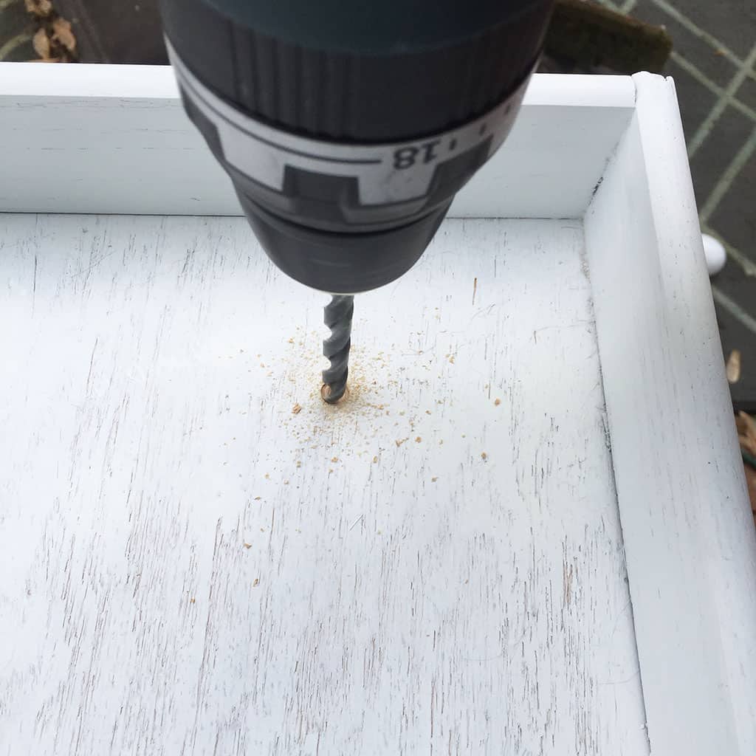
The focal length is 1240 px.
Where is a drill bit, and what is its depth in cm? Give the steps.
Pixel: (337, 346)
Opposite edges: (333, 404), (341, 294)
Span in pixels = sqrt((341 - 333)**2 + (404 - 294)**2) = 110 px
Real span ~ 2.8 cm
Distance from the camera = focal length * real span / span in pixels = 1240 * 2.8 / 110 = 31.6 cm
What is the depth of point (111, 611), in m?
0.331
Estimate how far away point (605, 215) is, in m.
0.363
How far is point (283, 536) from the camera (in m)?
0.340
